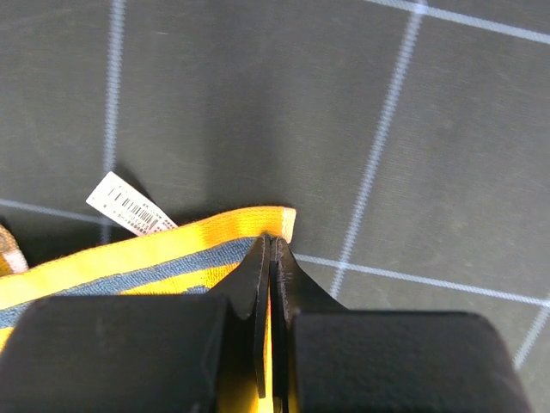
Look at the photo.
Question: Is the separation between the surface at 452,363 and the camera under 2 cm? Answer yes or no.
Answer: no

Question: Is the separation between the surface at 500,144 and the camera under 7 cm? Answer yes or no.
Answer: no

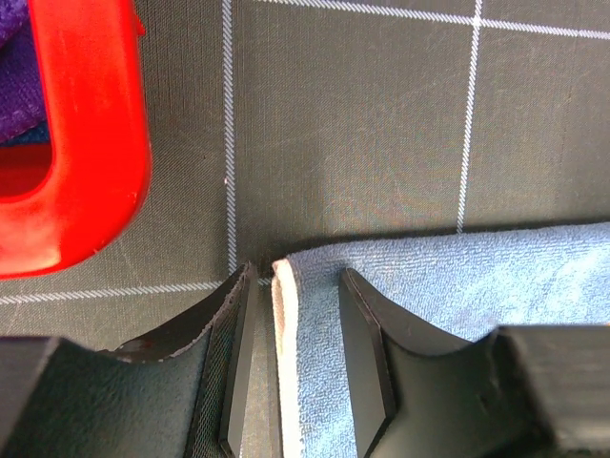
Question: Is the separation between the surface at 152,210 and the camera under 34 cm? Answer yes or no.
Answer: yes

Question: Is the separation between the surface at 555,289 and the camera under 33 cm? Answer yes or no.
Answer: yes

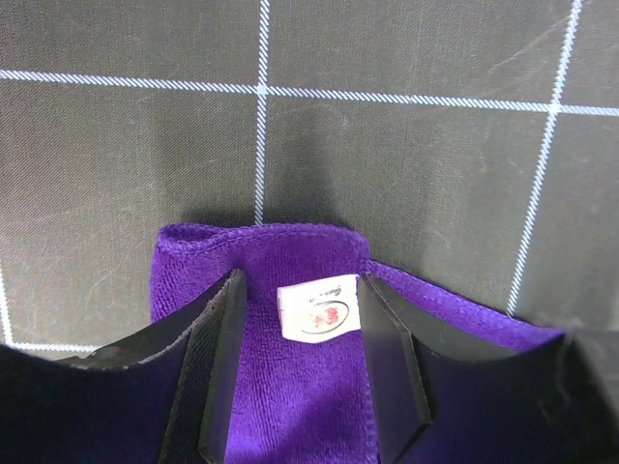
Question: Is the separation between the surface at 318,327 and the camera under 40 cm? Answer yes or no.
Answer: yes

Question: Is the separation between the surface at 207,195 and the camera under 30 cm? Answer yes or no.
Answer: yes

